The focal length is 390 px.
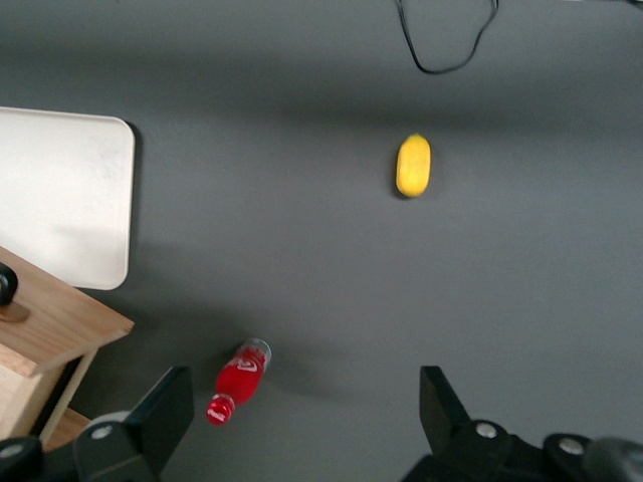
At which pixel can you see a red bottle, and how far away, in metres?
(239,382), 0.489 metres

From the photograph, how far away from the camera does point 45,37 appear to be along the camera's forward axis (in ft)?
1.940

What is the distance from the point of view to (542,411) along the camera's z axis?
2.030ft

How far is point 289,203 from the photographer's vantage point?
603mm

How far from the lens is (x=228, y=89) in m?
0.592

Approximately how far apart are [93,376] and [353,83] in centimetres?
62.9

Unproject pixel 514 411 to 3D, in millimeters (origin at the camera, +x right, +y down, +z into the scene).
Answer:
(305, 275, 620)

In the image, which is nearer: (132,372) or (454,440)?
(454,440)

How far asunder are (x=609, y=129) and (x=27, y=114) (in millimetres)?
901

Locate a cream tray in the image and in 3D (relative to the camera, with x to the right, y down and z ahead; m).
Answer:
(60, 201), at (-0.422, -0.064, 0.610)

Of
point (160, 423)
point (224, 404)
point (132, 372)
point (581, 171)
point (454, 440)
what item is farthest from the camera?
point (132, 372)

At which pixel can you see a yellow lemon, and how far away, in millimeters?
(413, 166), 547 millimeters

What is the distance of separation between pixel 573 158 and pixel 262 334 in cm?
55.6

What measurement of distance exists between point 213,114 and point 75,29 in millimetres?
249

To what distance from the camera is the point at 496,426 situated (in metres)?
0.095

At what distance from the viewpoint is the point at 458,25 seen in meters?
0.579

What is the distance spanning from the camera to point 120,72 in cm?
59.3

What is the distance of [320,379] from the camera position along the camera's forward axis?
62.3 centimetres

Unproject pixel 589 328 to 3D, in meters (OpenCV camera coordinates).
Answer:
(0.417, 0.139, 0.608)

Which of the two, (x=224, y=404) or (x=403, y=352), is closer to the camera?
(x=224, y=404)
